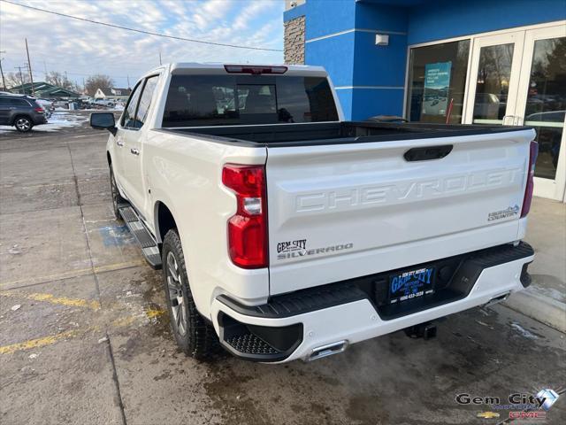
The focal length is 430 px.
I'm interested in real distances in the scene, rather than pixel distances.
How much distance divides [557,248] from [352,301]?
3874mm

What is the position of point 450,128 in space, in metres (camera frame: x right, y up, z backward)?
(1.25, 0.63, -3.25)

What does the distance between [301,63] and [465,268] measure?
10.5m

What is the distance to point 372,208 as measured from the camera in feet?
7.30

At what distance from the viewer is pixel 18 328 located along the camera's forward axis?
363 centimetres

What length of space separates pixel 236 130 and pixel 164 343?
1881mm

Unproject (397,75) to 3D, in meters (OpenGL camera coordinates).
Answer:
(2.63, 3.14, -9.96)

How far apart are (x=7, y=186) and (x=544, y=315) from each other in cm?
1016

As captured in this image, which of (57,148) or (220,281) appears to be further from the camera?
(57,148)

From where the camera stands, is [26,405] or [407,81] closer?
[26,405]

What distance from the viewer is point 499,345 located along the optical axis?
132 inches

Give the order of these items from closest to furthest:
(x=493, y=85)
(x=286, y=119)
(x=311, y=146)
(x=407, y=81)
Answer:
(x=311, y=146), (x=286, y=119), (x=493, y=85), (x=407, y=81)

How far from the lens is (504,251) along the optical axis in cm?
284

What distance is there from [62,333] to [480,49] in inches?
317

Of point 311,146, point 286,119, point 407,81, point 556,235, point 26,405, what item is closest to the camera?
point 311,146

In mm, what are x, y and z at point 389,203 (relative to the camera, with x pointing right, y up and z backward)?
(556, 48, -2264)

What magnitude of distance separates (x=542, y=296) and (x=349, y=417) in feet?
7.60

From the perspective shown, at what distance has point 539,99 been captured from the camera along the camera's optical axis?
278 inches

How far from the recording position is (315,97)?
430cm

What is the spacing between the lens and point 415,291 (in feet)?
8.41

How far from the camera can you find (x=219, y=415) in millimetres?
2607

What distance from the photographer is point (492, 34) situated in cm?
766

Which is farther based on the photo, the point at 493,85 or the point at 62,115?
the point at 62,115
